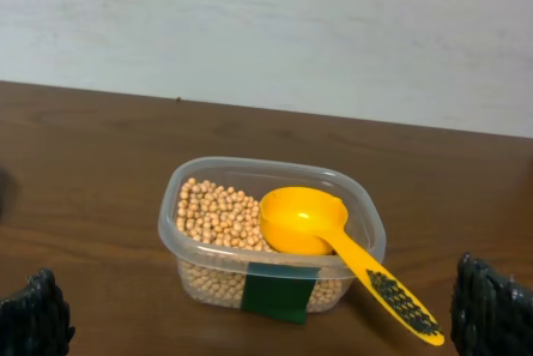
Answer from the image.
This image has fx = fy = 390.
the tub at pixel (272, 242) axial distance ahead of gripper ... 16 cm
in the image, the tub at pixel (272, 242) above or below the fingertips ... above
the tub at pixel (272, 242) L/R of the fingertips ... right
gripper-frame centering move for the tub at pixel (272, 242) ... right: 2 cm, then down: 9 cm
